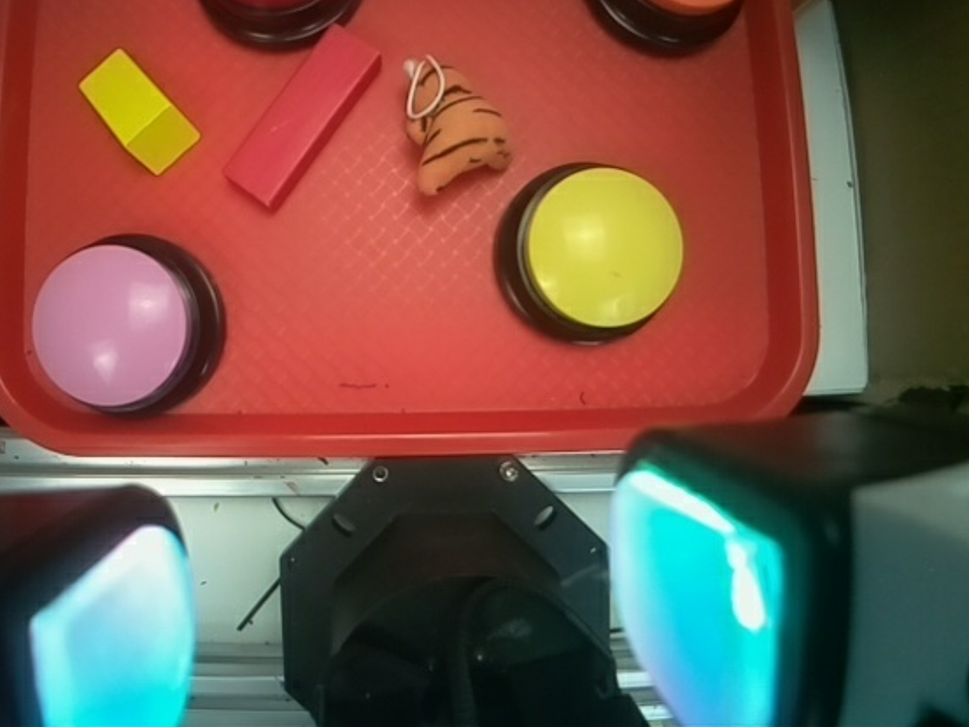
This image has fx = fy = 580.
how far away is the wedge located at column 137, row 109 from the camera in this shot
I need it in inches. 10.3
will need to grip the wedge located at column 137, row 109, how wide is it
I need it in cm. 2.9
